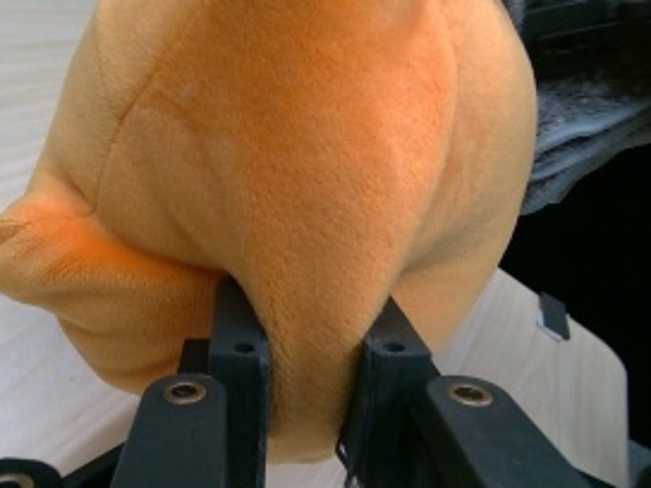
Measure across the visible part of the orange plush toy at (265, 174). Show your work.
True size ≈ 10.3 cm
Endpoints: (67, 76), (485, 283)
Size in the image = sqrt((485 - 67)^2 + (283 - 76)^2) = 466 px
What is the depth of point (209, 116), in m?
0.083
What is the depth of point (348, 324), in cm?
8.5
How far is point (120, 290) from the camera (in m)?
0.101
